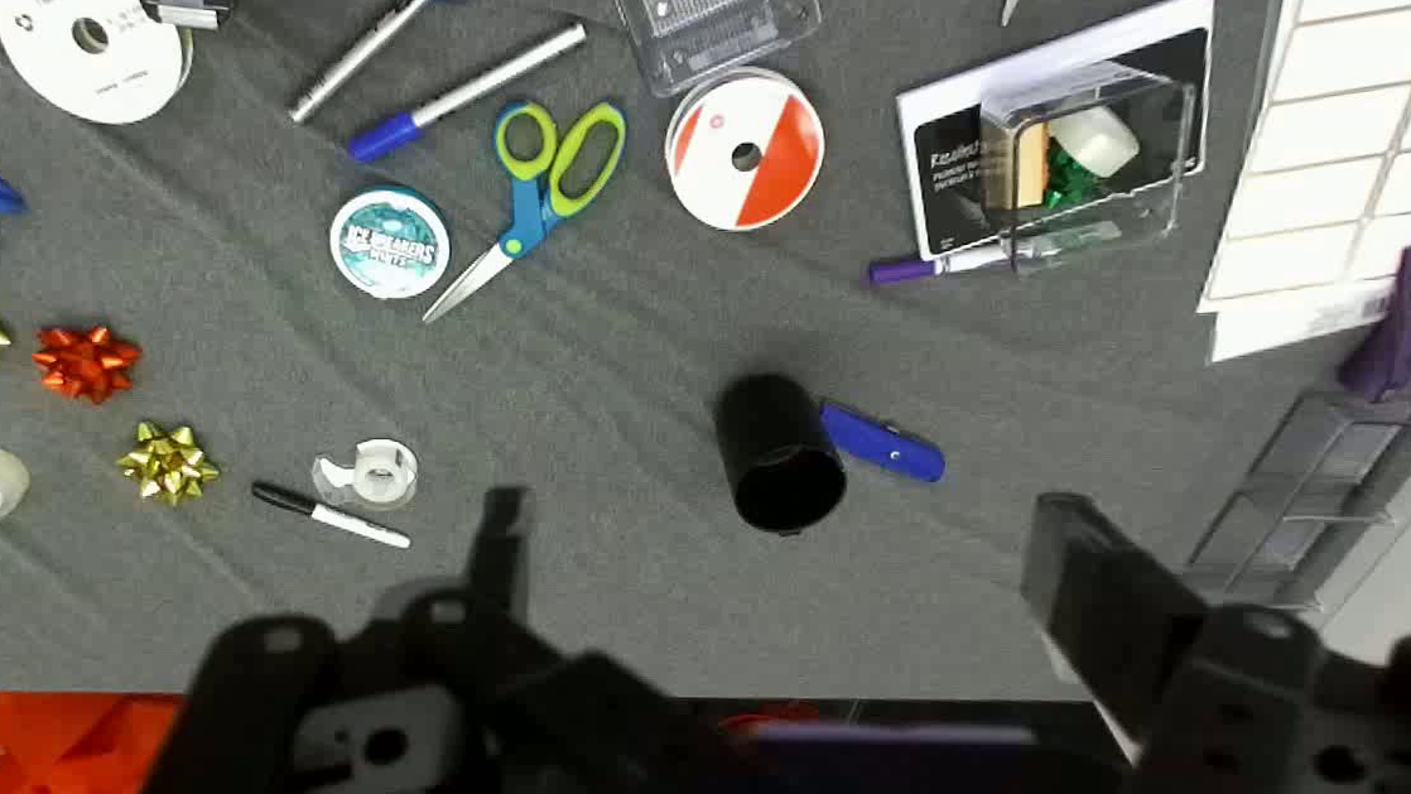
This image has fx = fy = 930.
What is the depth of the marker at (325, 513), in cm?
76.9
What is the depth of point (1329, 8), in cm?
59.0
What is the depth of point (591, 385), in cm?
72.7
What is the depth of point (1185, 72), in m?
0.608
